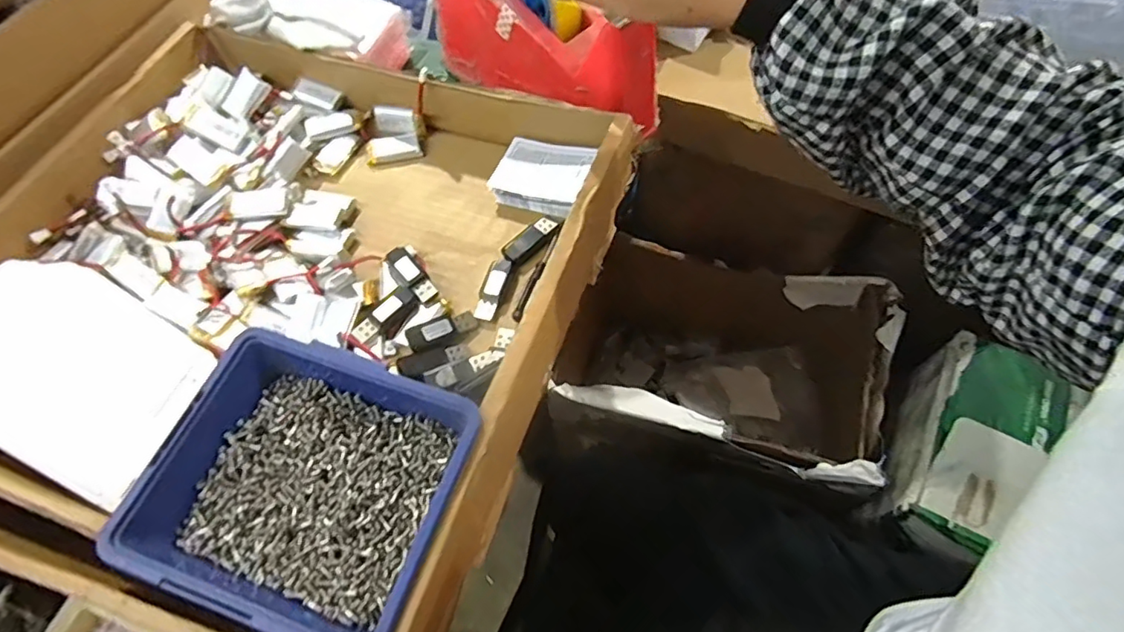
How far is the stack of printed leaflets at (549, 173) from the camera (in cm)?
41.2
